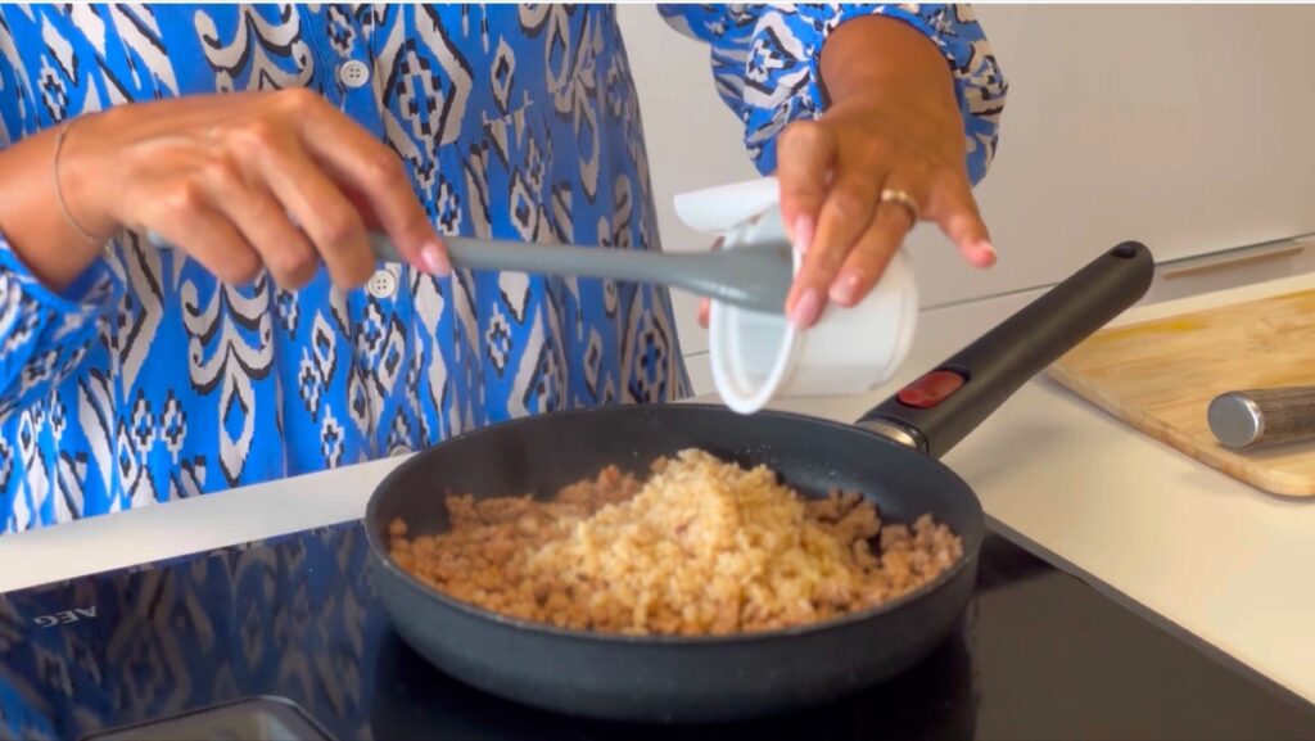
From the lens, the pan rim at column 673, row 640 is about 949 millimeters away.
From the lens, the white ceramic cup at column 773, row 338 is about 1073 millimeters away.
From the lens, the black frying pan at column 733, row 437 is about 1198 millimeters away.
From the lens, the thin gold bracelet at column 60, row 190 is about 1070 millimeters away.
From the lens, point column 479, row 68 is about 1311 millimeters away.
